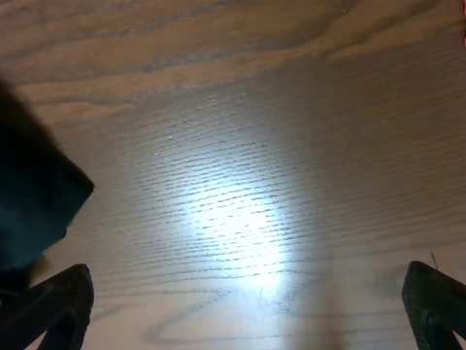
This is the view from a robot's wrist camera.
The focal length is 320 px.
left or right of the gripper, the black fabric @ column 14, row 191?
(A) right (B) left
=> (B) left
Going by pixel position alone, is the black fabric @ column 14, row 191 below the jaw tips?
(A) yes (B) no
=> (B) no
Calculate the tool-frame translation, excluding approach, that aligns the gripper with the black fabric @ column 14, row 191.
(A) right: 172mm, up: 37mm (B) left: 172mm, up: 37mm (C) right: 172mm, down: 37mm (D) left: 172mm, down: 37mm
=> (D) left: 172mm, down: 37mm
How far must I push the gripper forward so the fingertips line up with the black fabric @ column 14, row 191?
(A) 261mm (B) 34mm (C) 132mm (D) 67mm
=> (C) 132mm
